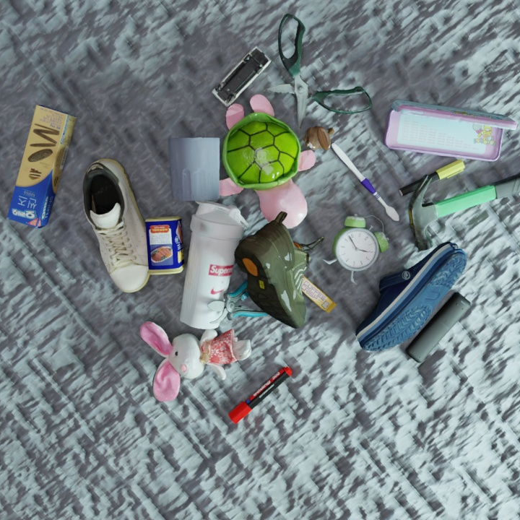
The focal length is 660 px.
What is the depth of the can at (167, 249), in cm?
115.3
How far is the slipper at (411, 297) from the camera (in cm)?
120.1
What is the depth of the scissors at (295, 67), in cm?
116.2
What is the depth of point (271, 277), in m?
1.11
